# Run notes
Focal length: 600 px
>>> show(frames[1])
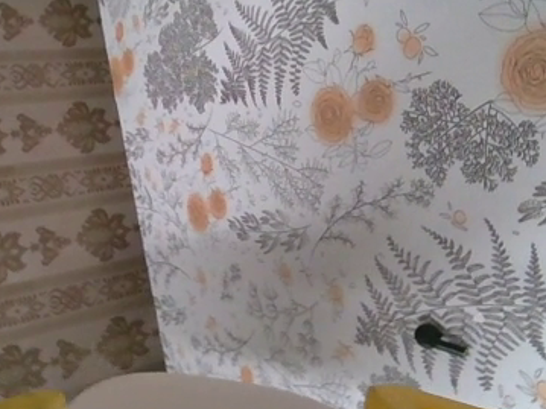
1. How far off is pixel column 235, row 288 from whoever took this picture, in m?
About 0.555 m
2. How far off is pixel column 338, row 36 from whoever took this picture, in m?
About 0.401 m
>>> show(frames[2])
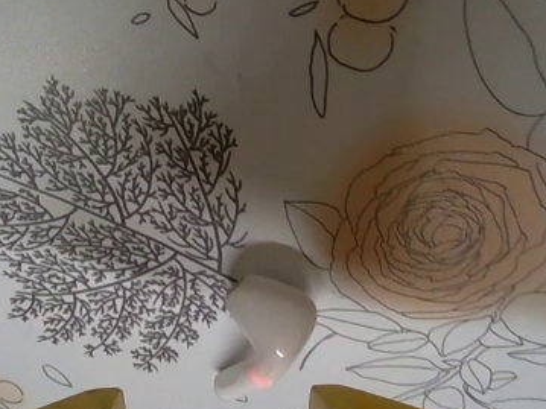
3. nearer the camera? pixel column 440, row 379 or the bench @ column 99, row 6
The bench @ column 99, row 6
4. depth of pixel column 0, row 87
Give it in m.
About 0.093 m
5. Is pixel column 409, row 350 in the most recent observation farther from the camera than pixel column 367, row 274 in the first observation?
No
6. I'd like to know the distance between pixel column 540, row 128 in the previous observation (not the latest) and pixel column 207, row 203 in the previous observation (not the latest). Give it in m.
About 0.330 m
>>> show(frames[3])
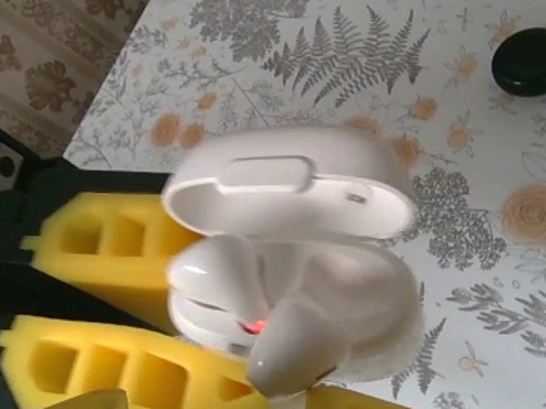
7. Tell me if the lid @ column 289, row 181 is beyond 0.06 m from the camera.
Yes
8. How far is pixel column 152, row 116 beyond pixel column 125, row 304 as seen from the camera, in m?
About 0.488 m
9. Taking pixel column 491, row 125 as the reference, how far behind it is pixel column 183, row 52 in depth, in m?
About 0.206 m
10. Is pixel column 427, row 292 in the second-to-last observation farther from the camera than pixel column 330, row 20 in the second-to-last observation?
Yes
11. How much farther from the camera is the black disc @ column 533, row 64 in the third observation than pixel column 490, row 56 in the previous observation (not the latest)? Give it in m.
0.323 m
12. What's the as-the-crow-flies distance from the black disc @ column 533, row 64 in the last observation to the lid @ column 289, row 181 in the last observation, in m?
About 0.370 m
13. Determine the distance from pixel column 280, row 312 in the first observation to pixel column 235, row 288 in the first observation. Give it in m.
About 0.066 m
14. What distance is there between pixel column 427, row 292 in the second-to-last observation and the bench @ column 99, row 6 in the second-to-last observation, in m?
About 0.076 m
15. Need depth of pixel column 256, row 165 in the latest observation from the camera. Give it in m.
About 0.099 m
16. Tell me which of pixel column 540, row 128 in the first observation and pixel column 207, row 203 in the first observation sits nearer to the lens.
Pixel column 540, row 128 in the first observation
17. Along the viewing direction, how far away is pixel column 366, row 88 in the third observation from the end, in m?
About 0.391 m
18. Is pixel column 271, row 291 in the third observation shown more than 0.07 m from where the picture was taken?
Yes
